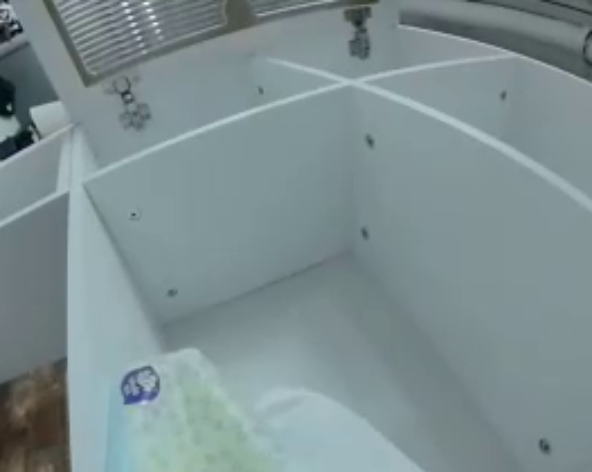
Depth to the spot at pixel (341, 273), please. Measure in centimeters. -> 51cm
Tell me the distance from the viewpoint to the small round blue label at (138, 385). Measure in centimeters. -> 13cm
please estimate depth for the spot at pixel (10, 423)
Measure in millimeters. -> 372mm
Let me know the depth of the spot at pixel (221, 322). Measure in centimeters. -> 46cm
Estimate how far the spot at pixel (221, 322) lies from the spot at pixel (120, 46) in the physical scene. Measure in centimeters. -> 46cm
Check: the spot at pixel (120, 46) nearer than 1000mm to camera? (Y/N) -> Y
